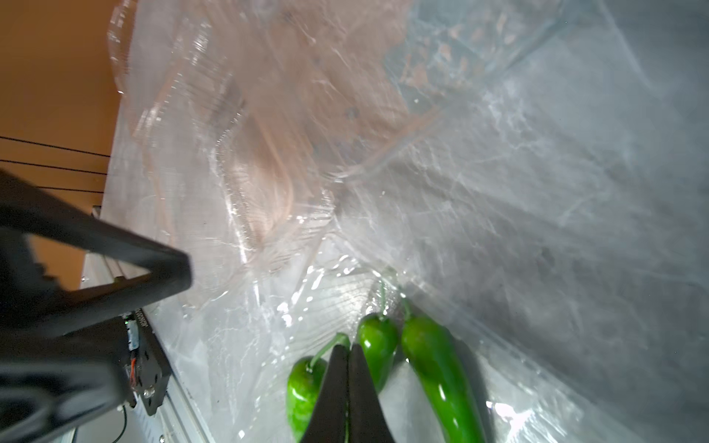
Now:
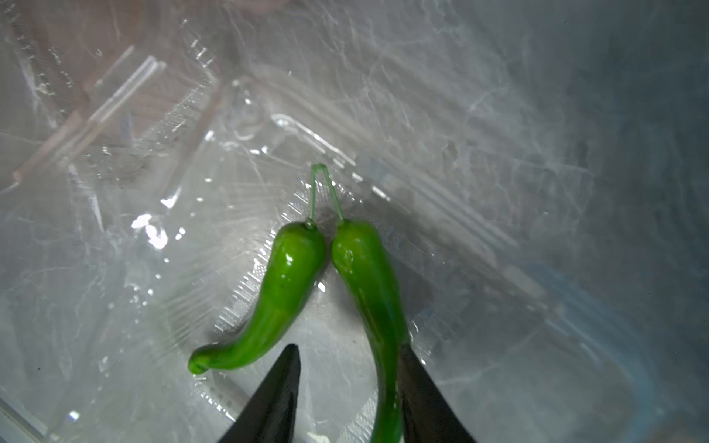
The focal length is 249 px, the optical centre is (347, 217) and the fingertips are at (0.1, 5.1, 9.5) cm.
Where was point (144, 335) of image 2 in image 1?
[280, 390]
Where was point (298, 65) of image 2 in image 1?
[389, 186]
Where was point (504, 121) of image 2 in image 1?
[612, 227]
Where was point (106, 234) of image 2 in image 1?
[260, 308]
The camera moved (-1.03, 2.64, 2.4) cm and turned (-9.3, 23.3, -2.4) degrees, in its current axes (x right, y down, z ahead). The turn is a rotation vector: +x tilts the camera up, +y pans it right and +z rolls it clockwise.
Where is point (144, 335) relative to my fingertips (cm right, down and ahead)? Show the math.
Match in image 1: (280, 390)
Lens distortion: small, but non-square pixels can throw off triangulation
Depth ≈ 15.1 cm
Right of the camera ≈ -12.3 cm
Down from the camera ≈ 6.7 cm
Offset = (right, down, depth) − fingertips = (-12.3, 6.7, 15.1) − (0.1, 5.1, 9.5) = (-12.4, 1.6, 5.6) cm
Would the fingertips close on that exact spot? no
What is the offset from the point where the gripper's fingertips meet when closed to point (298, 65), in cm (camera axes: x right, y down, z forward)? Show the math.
Match in image 1: (389, 186)
Lens distortion: small, but non-square pixels can throw off triangulation
Depth ≈ 11.9 cm
Right of the camera ≈ -2.3 cm
Down from the camera ≈ -6.8 cm
Offset = (right, down, depth) − fingertips = (-2.3, -6.8, 11.9) − (0.1, 5.1, 9.5) = (-2.4, -11.9, 2.4) cm
Would the fingertips close on that exact spot? no
